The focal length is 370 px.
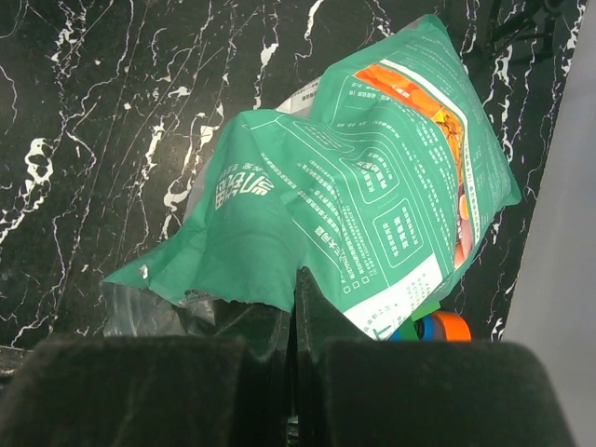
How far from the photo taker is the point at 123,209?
36.4cm

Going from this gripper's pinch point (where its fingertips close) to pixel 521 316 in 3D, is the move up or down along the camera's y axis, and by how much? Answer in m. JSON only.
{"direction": "down", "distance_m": 0.095}

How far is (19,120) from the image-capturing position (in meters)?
0.341

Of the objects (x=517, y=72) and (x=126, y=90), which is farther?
(x=517, y=72)

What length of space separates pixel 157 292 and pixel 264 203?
0.192ft

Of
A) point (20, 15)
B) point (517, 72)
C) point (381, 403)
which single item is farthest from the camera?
point (517, 72)

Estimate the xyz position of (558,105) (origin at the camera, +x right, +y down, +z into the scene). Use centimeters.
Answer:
(34.4, -16.1, 47.8)

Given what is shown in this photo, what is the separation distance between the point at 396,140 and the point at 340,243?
7.0 cm

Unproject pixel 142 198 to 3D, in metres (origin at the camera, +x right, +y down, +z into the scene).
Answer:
(-0.158, -0.029, 0.368)

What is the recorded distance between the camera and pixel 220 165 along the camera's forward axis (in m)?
0.175

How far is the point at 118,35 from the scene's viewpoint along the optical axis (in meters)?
0.357

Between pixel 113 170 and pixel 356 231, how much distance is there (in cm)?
28.9

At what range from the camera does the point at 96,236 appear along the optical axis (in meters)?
0.360

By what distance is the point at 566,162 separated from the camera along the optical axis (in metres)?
0.471

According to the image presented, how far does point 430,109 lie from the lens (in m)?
0.224

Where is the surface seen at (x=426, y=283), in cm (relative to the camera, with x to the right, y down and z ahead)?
(6.8, 3.0, 19.2)

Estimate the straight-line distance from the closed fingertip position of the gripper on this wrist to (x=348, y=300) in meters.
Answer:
0.031

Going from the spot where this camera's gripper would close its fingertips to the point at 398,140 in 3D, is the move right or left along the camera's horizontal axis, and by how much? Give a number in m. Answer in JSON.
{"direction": "right", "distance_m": 0.054}

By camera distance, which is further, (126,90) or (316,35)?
(316,35)

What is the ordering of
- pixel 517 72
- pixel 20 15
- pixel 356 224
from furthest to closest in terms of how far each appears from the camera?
pixel 517 72 > pixel 20 15 > pixel 356 224

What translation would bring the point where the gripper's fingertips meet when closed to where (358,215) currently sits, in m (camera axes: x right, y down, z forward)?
(0.030, -0.025, 0.025)

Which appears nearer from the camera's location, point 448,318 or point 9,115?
point 9,115

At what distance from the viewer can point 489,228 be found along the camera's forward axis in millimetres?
462

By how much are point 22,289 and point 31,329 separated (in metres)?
0.040

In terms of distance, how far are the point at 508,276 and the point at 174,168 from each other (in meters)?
0.431

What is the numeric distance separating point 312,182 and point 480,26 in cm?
42.3

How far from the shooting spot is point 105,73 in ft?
1.167
